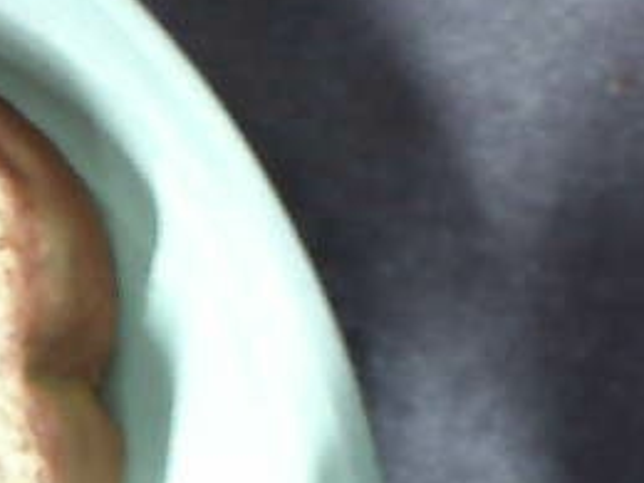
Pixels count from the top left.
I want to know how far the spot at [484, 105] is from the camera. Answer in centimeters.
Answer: Close to 13.7 centimeters.
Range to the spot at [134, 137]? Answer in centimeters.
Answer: It's 14.5 centimeters away.
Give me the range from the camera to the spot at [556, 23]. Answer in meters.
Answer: That's 0.133 meters.
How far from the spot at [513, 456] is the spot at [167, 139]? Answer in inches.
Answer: It's about 2.3 inches.
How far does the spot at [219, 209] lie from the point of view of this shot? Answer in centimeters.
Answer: Roughly 13.9 centimeters from the viewpoint.
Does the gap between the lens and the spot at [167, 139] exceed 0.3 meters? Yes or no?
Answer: No.
